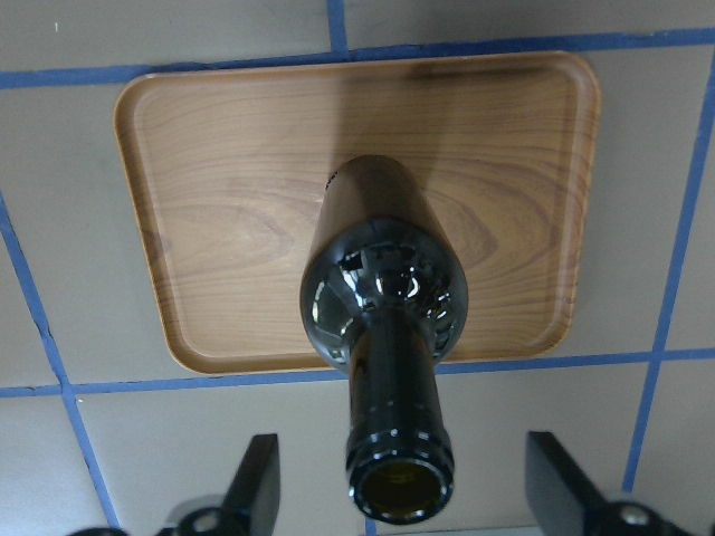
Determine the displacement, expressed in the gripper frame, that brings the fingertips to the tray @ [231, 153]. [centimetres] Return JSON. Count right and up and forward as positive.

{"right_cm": -10.1, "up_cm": 11.4, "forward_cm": 20.4}

